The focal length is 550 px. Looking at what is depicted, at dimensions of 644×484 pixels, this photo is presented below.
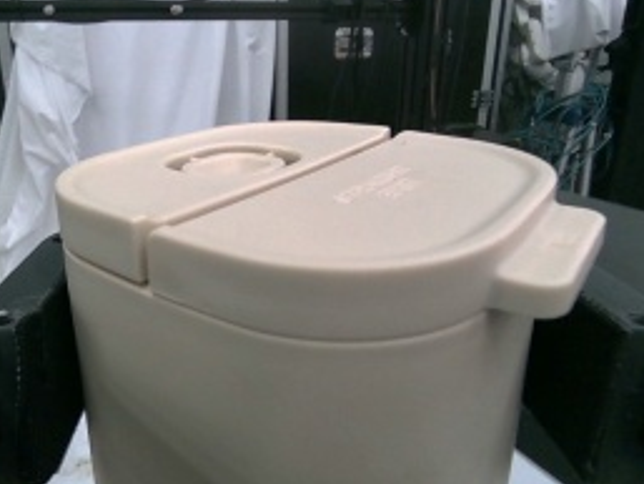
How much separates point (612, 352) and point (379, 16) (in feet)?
4.37

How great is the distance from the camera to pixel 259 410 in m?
0.06

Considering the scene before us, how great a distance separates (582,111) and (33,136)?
77.93 inches

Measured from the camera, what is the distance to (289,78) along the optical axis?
192.2 centimetres

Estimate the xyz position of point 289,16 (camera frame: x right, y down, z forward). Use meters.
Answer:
(-0.072, -0.491, 1.169)

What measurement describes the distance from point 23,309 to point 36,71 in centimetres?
166.3

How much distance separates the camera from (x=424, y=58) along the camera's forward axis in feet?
4.37

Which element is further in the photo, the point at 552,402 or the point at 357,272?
the point at 552,402

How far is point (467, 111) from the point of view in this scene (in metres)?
2.40

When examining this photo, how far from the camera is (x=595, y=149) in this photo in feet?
7.41

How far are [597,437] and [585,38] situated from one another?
2.77m

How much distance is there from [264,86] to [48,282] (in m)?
1.86

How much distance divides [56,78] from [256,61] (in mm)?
648

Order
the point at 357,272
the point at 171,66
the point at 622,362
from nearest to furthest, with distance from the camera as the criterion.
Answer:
the point at 357,272
the point at 622,362
the point at 171,66

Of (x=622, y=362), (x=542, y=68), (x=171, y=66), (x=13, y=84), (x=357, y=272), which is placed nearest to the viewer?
(x=357, y=272)

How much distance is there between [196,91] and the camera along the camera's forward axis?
5.735 feet

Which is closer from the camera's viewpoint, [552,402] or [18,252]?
[552,402]

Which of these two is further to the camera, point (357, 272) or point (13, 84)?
point (13, 84)

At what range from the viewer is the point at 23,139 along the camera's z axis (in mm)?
1464

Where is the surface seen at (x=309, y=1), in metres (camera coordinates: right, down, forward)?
(-0.030, -0.532, 1.193)

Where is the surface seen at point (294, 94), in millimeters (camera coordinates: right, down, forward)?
(-103, -532, 1949)

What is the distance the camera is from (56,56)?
57.97 inches

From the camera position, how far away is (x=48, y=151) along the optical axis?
150.2 centimetres
